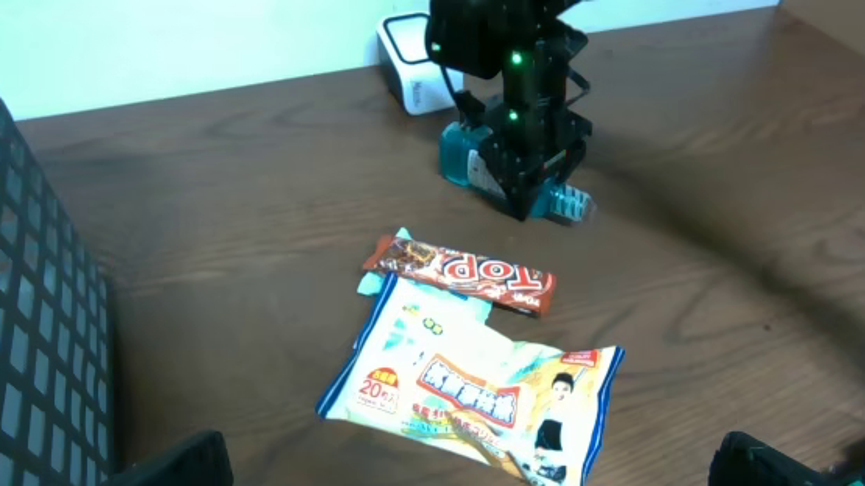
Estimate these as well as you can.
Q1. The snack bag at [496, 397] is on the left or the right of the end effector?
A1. right

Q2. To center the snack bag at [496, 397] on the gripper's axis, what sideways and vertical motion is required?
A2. Right 0.023 m / down 0.187 m

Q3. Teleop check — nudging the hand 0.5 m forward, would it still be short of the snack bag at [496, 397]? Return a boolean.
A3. False

